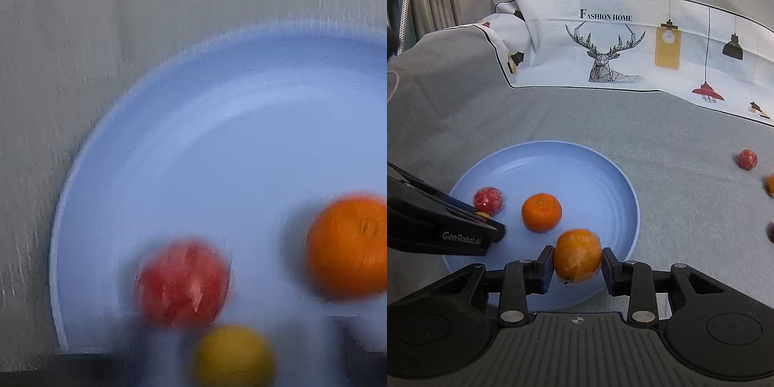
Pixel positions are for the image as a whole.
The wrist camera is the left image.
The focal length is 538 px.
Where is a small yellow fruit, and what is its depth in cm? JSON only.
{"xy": [234, 359], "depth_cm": 16.4}
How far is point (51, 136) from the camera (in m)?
0.217
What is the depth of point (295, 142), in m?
0.213
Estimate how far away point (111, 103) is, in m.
0.227
